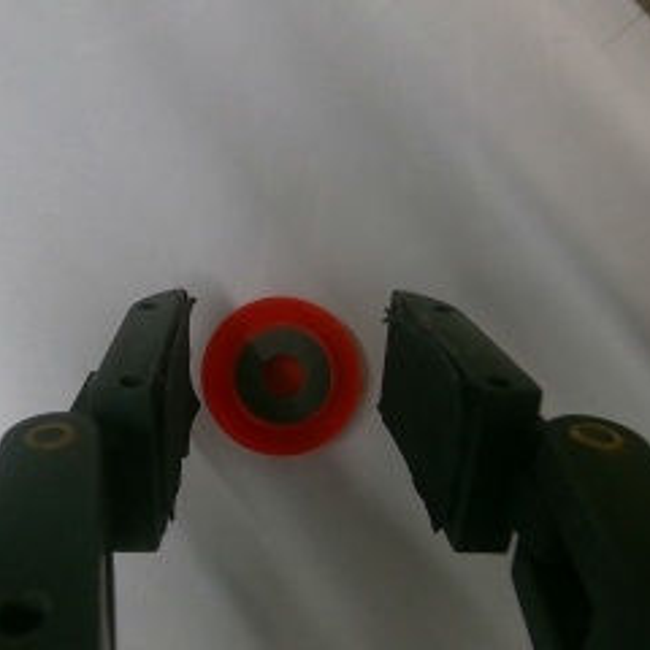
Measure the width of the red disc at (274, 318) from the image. About 3.0 cm.
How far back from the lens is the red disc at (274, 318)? About 11.1 cm.
